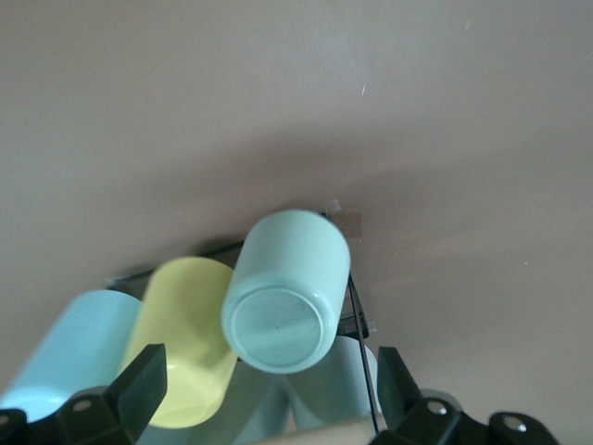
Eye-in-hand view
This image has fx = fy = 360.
The spot at (488, 20) — depth (centimetres)?
27 cm
Depth reading at the spot at (69, 32) (centimetres)?
28 cm
Measure how far the spot at (488, 20) and the spot at (357, 51) are from each other. Give it in centimetres.
10 cm
What's the depth to the spot at (438, 223) (centimetres)?
32 cm
In terms of distance from the camera, by what margin does the spot at (200, 215) exceed the spot at (427, 399) (centimetres)?
22 cm
